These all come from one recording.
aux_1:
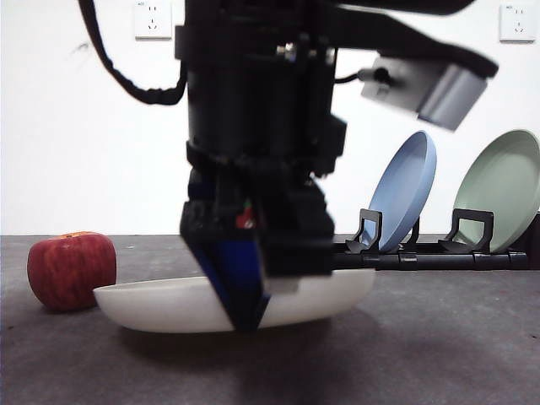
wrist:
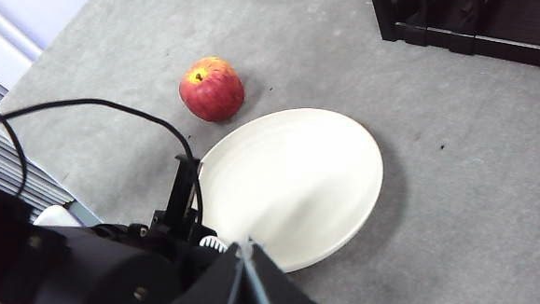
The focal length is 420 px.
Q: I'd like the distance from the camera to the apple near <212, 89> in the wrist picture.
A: About 48.5 cm.
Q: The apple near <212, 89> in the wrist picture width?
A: Maybe 7.7 cm.
